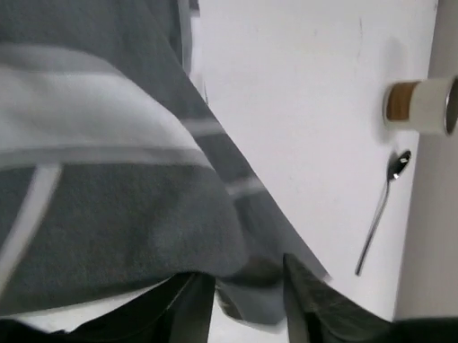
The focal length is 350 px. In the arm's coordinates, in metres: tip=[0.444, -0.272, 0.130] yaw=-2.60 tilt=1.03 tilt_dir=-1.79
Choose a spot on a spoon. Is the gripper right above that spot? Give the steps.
Spoon: pixel (379, 215)
Going straight down, the gripper lands at: (228, 253)
Error right in the picture: about 0.424 m
Error up in the picture: about -0.067 m, after correcting for the viewing angle (in raw pixels, the point is above the landing spot)
Picture right, in the arm's axes = (cos(yaw), sin(yaw)) = (cos(-2.60), sin(-2.60)) = (-0.857, -0.516)
Picture up, in the arm's axes = (-sin(yaw), cos(yaw)) = (0.516, -0.857)
Move = error right * picture right + error up * picture up = 0.424 * (-0.857, -0.516) + (-0.067) * (0.516, -0.857) = (-0.398, -0.161) m
New position = tip + move = (0.444, -0.272) + (-0.398, -0.161) = (0.046, -0.433) m
Distance to move = sqrt((-0.398)^2 + (-0.161)^2) = 0.429 m
Lined up (within 0.02 m)? 0.429 >= 0.02, so no
